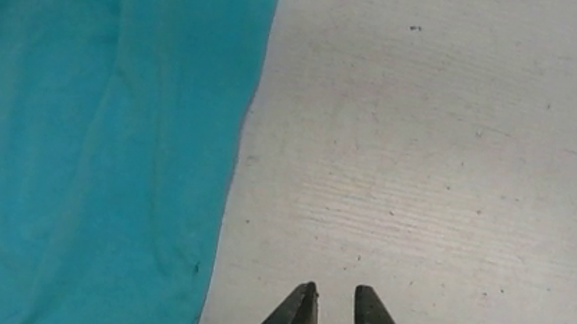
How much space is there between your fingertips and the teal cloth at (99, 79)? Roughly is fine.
260 mm
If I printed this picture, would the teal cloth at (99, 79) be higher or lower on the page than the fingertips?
higher
